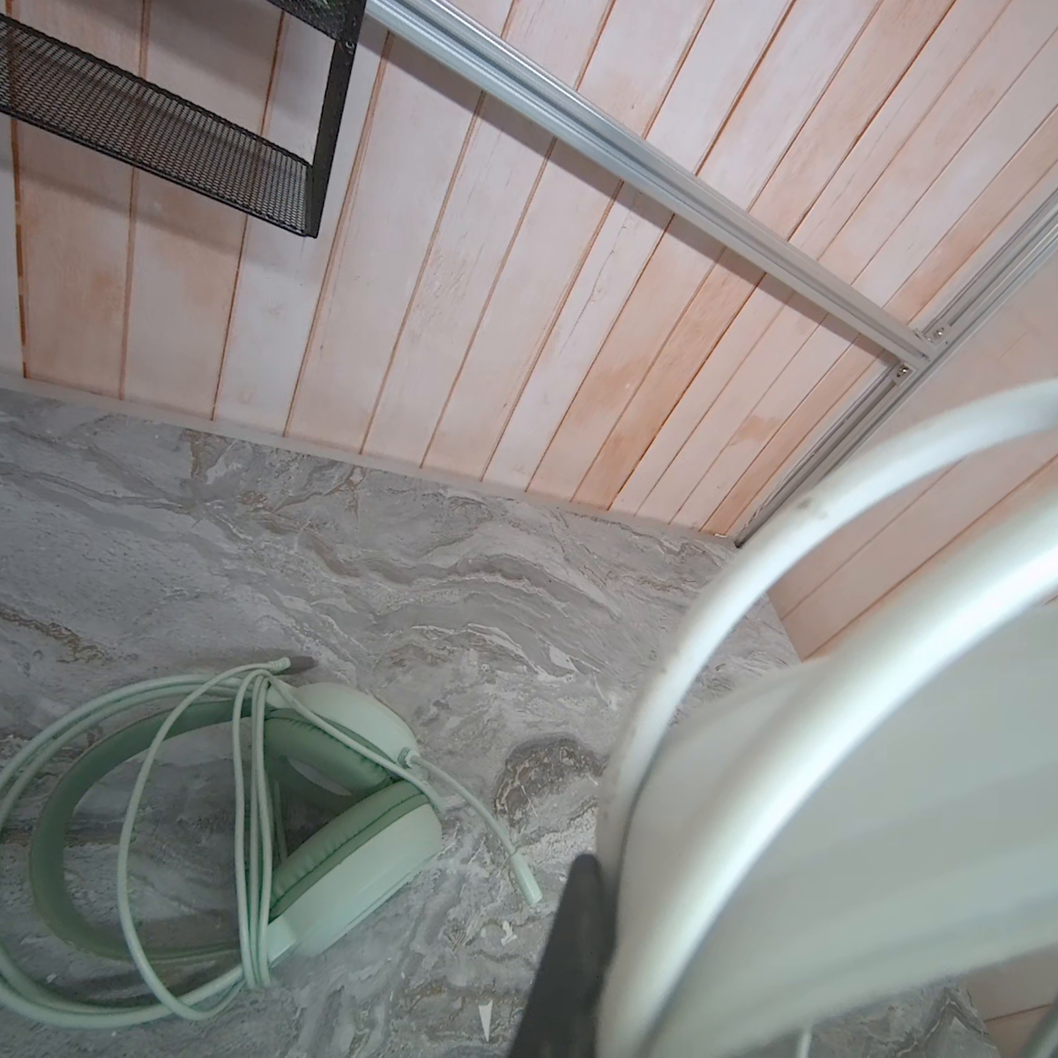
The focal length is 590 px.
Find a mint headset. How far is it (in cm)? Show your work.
Position in the image: (335, 755)
Endpoints: (165, 677), (269, 979)
Size in the image = sqrt((269 - 165)^2 + (979 - 677)^2) = 319 px
True size ≈ 20.2 cm
Distance = focal length * true size / size in the image = 590 * 20.2 / 319 = 37.4 cm
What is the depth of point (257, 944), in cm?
30.7
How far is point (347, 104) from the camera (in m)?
0.464
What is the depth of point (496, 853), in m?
0.464
